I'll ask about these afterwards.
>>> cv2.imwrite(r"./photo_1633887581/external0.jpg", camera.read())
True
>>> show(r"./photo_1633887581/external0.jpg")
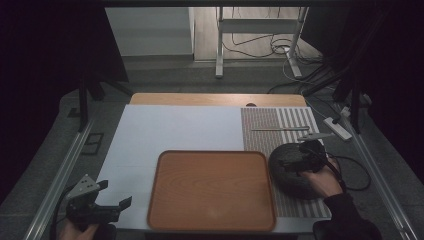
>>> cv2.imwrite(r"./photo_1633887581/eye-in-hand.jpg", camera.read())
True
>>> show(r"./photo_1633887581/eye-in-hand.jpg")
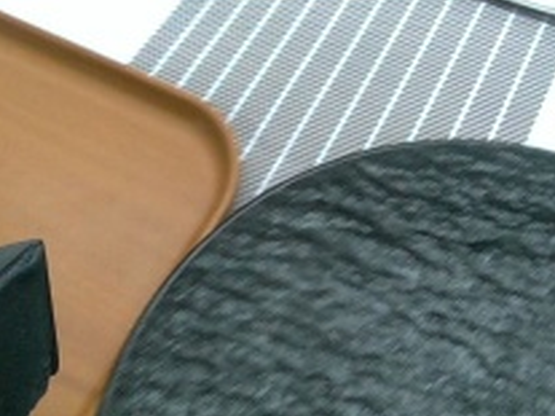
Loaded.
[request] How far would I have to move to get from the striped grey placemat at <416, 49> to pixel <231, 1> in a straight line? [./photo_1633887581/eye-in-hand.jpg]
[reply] About 8.0 centimetres.
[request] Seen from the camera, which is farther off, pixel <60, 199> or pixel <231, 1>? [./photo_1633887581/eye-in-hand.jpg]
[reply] Pixel <231, 1>.
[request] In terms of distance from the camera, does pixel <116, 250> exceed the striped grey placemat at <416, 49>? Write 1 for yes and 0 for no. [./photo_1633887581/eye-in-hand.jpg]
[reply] 0
